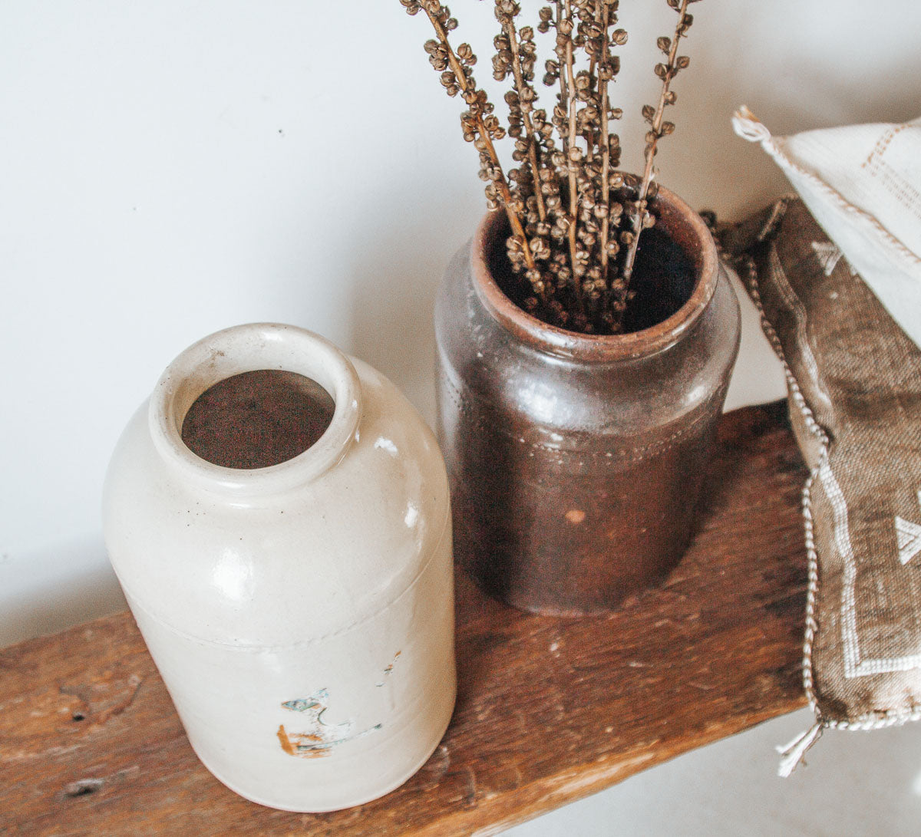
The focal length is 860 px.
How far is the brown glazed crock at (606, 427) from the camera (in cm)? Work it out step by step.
Edges: (659, 188), (659, 580)
Physical size ~ 25.9 cm
Size in the image = 580 - 188 = 392 px
Depth = focal length * physical size / size in the image = 860 * 25.9 / 392 = 56.8 cm
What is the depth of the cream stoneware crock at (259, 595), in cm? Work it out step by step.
Edges: (283, 326), (283, 810)
Physical size ~ 25.5 cm
Size in the image = 810 - 326 = 484 px
Depth = focal length * physical size / size in the image = 860 * 25.5 / 484 = 45.3 cm
